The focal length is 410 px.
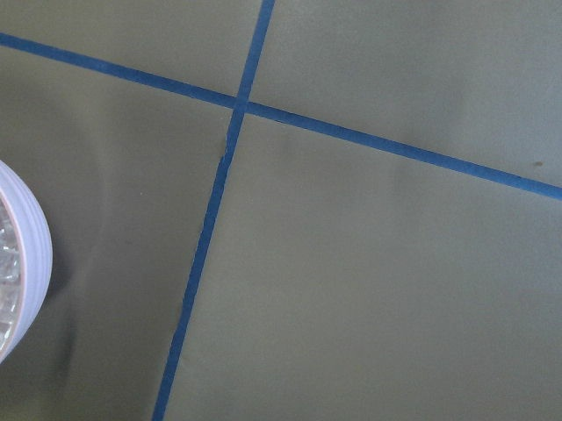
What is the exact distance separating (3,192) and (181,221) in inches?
5.20

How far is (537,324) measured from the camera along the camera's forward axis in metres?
0.36

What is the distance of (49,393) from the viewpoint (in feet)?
1.18

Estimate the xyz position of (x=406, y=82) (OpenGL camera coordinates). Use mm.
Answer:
(105, 107, -342)

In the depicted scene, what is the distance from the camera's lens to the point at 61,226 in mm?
349

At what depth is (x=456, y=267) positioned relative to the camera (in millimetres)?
355

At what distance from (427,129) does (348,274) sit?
14.2 centimetres

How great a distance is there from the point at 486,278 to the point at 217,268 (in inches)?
9.29

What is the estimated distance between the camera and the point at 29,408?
360mm

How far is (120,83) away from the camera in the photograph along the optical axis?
0.34 metres

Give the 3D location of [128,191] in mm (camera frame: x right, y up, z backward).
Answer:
(-131, 15, -347)

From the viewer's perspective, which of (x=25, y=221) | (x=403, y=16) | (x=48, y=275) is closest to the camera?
(x=25, y=221)

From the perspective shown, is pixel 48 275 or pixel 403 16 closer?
pixel 48 275

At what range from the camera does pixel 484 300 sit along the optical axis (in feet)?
1.17

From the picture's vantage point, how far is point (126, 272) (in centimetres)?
35.2

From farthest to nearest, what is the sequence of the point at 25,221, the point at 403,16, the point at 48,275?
the point at 403,16 > the point at 48,275 > the point at 25,221

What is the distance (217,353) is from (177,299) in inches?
2.32

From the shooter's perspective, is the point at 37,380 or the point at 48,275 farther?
the point at 37,380

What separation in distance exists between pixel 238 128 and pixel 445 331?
0.25 metres

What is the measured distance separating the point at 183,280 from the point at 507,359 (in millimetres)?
296

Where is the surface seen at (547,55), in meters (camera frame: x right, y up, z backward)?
(0.224, 0.130, -0.342)

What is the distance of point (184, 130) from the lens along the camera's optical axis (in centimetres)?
34.4
